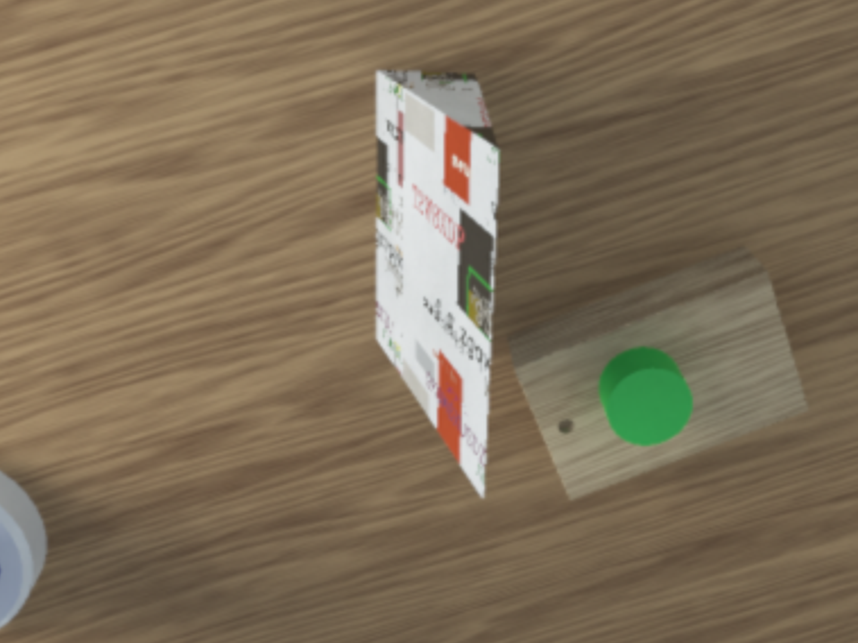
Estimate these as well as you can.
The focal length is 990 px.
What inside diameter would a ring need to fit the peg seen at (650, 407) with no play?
3.5 cm.
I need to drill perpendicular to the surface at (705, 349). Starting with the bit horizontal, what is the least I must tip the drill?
90 degrees.
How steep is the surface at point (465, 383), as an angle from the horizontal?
72 degrees.
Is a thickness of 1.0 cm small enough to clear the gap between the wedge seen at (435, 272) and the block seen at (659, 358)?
Yes.
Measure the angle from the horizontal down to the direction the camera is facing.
66 degrees.
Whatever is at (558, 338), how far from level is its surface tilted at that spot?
89 degrees.
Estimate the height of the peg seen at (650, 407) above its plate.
1.9 cm.
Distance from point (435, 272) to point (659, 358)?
10.7 cm.
